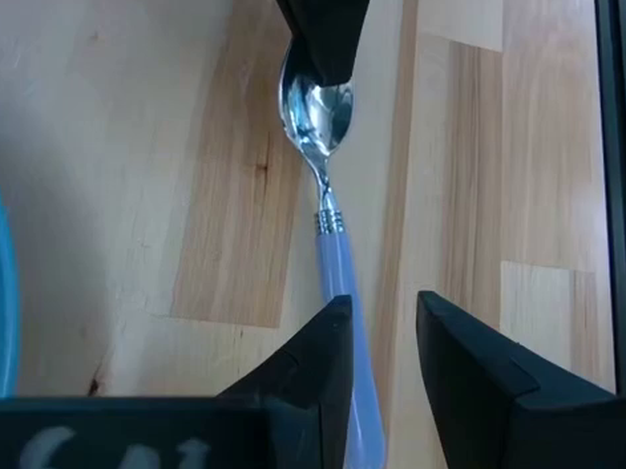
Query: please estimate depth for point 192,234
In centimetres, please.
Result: About 15.6 centimetres from the camera.
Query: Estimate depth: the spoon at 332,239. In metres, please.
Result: 0.156 metres.
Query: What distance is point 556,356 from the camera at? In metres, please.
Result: About 0.165 metres from the camera.
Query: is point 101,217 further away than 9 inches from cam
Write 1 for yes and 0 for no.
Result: 0
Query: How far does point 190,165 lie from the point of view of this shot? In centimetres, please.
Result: About 16.2 centimetres.
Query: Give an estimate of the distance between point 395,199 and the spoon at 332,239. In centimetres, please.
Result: Roughly 3.4 centimetres in a straight line.
